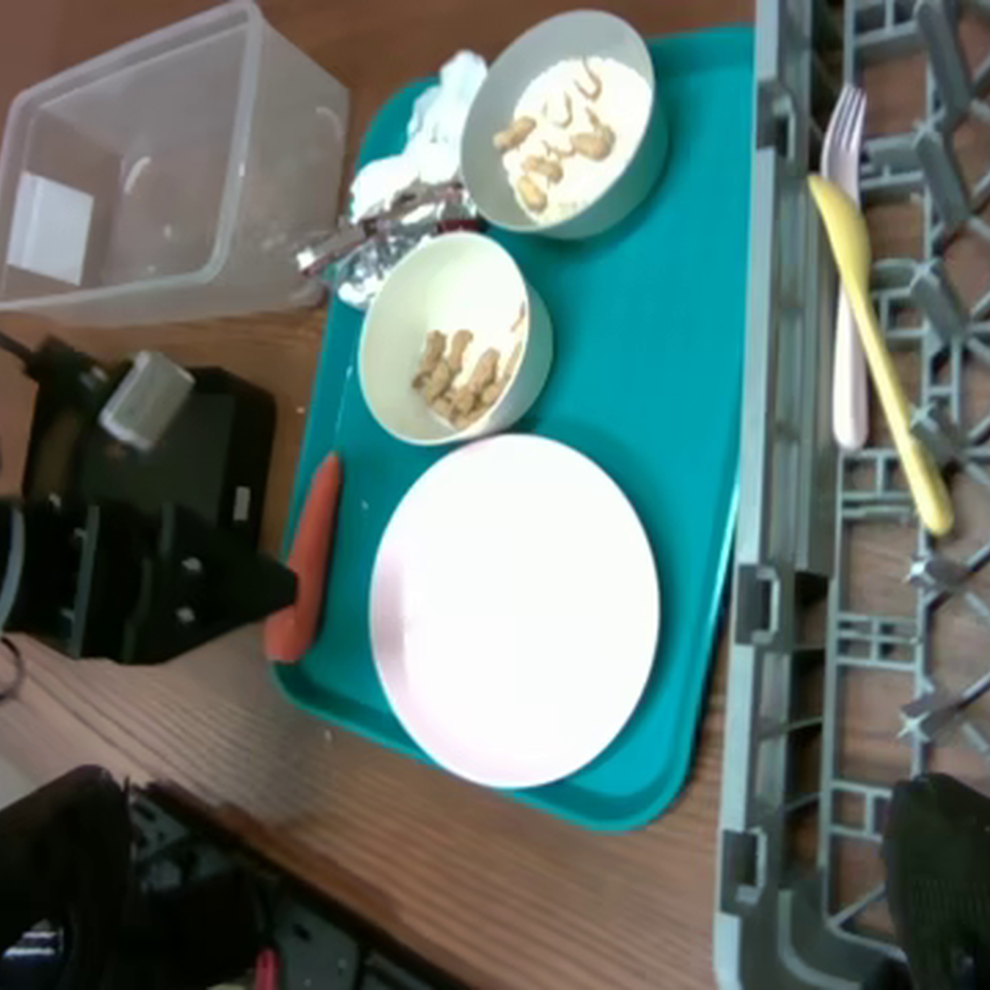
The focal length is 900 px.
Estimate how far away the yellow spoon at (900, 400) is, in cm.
36.4
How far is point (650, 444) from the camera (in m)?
0.46
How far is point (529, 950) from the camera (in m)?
0.47
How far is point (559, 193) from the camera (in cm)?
50.4
